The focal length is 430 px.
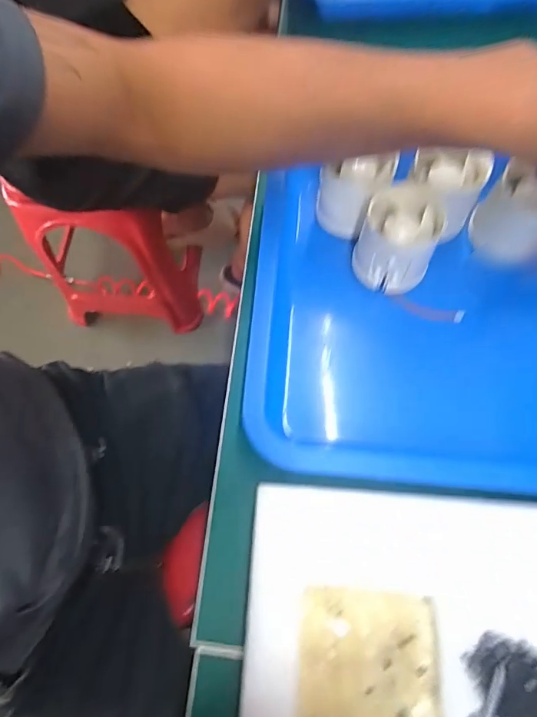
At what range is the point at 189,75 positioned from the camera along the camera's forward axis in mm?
237

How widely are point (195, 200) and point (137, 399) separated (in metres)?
0.37

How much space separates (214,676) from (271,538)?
8.6 centimetres

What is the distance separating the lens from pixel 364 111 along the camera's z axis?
23.1 cm

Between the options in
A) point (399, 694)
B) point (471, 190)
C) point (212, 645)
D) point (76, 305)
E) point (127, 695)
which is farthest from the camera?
point (76, 305)

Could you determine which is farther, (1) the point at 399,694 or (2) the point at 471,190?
(2) the point at 471,190

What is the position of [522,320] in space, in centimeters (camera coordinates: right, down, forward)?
(18.2, -2.7, 31.7)

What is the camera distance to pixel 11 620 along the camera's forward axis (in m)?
0.34

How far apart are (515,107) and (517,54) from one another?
0.091ft

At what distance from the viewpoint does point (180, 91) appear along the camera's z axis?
241 mm

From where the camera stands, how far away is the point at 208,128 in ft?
0.83

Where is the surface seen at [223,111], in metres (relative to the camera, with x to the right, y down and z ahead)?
(-0.025, -0.137, 0.243)

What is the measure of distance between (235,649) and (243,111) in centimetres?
30.5

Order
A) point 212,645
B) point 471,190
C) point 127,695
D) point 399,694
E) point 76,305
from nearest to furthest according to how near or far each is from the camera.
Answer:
point 399,694 < point 212,645 < point 471,190 < point 127,695 < point 76,305

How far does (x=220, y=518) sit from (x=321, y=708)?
0.363ft

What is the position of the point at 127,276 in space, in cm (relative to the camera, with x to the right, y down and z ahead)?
(-38.1, -22.0, 115.0)

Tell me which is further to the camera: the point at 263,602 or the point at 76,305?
the point at 76,305

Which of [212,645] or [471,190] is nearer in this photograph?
[212,645]

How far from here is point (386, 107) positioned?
0.746ft

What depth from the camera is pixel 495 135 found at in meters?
0.23

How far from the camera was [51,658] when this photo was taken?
38.1 centimetres

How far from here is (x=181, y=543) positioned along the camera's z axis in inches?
19.16

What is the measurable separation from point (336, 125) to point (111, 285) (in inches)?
41.40
